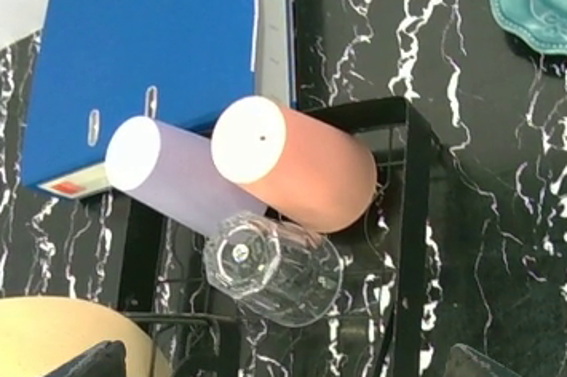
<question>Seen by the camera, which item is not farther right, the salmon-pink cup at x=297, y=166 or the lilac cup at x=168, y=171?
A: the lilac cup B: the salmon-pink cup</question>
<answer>A: the lilac cup</answer>
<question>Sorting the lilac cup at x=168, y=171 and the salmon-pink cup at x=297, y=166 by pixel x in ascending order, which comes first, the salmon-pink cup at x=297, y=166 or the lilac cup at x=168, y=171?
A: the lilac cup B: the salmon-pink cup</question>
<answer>A: the lilac cup</answer>
